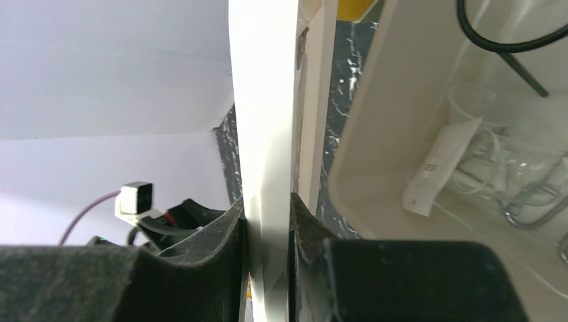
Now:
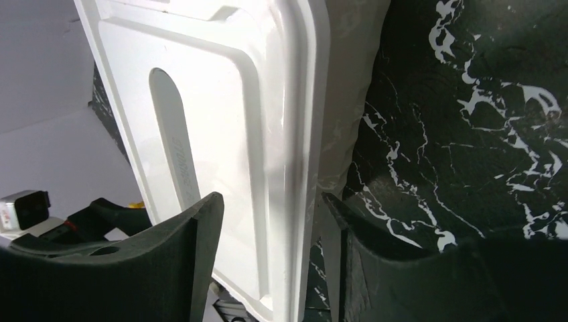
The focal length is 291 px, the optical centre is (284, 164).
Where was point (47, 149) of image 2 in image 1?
[172, 156]
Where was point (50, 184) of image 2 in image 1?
[164, 184]
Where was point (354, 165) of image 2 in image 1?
hidden
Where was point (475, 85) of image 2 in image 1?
out of view
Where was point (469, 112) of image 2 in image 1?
out of view
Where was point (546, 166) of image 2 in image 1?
out of view
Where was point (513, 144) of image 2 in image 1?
out of view
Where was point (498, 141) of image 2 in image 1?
out of view
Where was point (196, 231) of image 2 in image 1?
on the gripper
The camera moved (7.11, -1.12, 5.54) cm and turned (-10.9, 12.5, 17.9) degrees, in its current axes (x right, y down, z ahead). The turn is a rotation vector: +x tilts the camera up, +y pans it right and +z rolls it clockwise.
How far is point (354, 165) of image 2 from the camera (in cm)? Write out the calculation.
In image 1: hidden, so can't triangulate
Depth by eye ≈ 31.9 cm
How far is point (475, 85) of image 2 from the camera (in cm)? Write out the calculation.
In image 1: out of view, so can't triangulate
Depth by eye ≈ 21.3 cm
